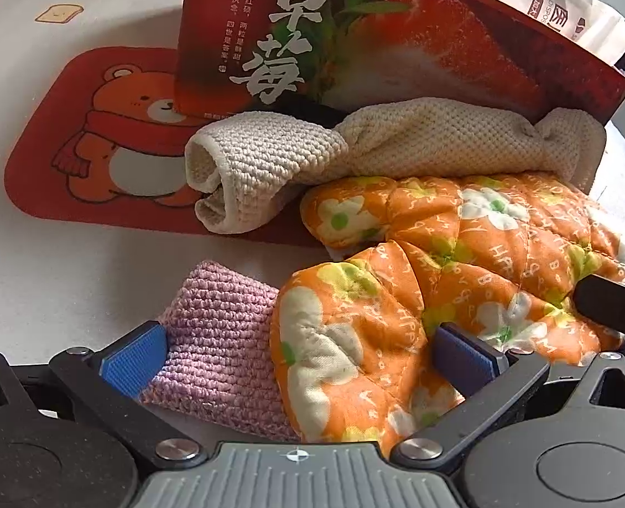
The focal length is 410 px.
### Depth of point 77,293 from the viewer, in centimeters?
15.9cm.

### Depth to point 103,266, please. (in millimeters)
170mm.

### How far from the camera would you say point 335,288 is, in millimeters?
141mm.

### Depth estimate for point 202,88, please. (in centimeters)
22.5cm.

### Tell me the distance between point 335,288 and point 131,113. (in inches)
7.1in.

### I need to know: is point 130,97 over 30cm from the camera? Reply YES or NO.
NO.

